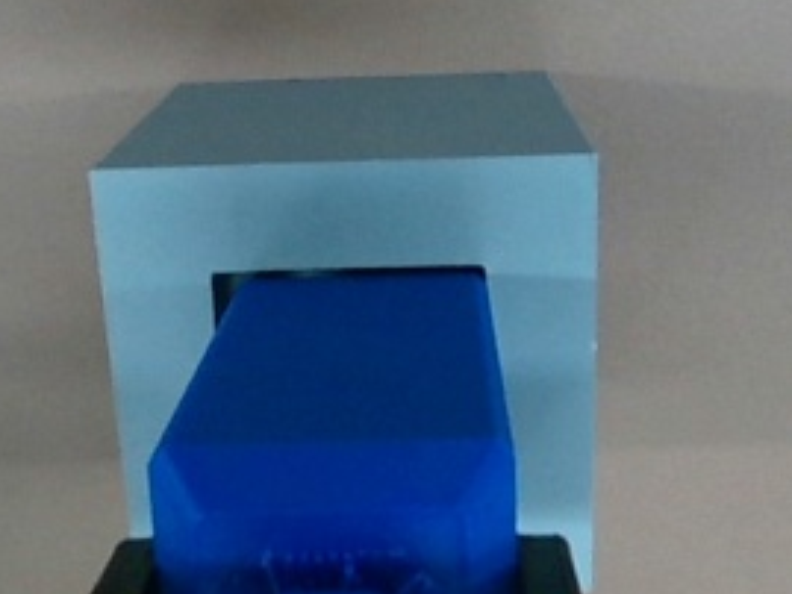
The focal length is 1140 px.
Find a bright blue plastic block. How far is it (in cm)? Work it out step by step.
Position in the image: (334, 460)
Edge pixels: (153, 537), (512, 522)
Size in the image = √((512 - 153)² + (537 - 522)²) = 359 px
Actual size ≈ 4.4 cm
Distance from the camera = focal length × actual size / size in the image = 1140 × 4.4 / 359 = 14.0 cm
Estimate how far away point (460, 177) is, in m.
0.200
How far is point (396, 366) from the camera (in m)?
0.167
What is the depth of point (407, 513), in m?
0.137
